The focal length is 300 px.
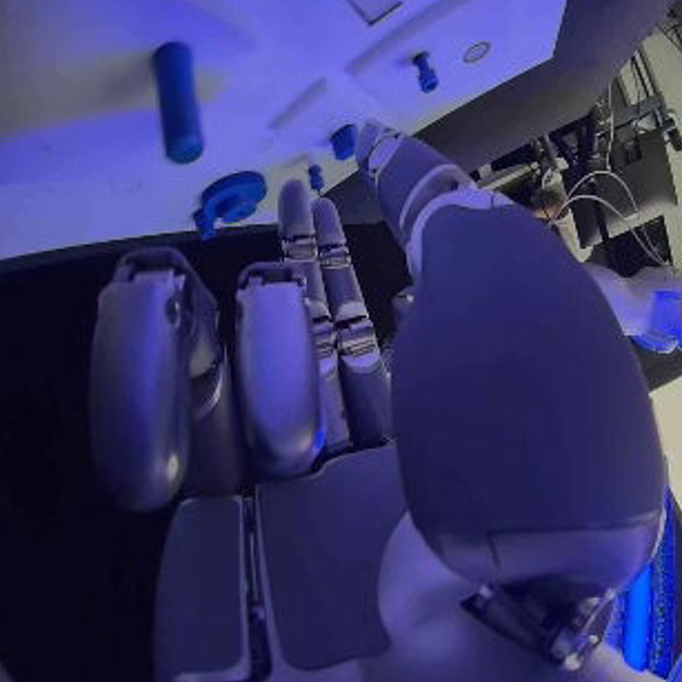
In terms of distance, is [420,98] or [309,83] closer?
[309,83]

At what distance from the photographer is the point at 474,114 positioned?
289 millimetres

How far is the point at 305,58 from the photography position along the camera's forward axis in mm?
134

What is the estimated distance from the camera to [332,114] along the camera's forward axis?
0.195m

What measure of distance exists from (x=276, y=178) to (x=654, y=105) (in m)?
1.601

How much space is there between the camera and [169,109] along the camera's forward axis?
3.58 inches

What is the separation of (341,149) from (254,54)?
0.111 metres

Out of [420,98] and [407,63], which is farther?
[420,98]

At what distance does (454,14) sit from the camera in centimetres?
11.8

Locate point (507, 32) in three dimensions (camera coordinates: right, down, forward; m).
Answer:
(0.116, -0.180, 0.144)

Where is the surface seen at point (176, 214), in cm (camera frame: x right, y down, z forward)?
(-14.6, -8.0, 23.3)

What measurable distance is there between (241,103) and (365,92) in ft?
0.291

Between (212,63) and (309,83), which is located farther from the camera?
(309,83)

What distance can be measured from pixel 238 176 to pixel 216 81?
96 mm

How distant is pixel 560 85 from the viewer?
10.39 inches

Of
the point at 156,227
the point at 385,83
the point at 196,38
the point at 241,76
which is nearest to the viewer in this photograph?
the point at 196,38

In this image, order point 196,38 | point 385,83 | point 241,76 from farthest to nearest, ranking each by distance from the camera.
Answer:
1. point 385,83
2. point 241,76
3. point 196,38

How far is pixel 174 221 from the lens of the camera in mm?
243

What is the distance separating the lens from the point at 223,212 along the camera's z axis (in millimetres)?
236

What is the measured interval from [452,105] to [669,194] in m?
1.503

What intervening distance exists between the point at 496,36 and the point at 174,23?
0.207m

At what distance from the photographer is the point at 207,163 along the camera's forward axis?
189mm

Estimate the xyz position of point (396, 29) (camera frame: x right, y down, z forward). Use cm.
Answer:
(2.5, -13.9, 12.8)
